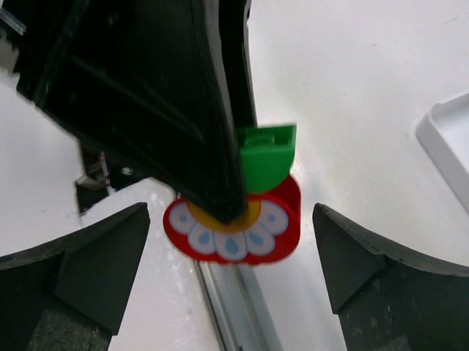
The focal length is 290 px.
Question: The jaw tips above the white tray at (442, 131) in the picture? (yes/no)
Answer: No

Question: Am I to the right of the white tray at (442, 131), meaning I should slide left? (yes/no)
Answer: No

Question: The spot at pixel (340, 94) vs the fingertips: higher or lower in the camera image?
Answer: Higher

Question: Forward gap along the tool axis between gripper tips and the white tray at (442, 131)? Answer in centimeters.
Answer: 17.9 cm

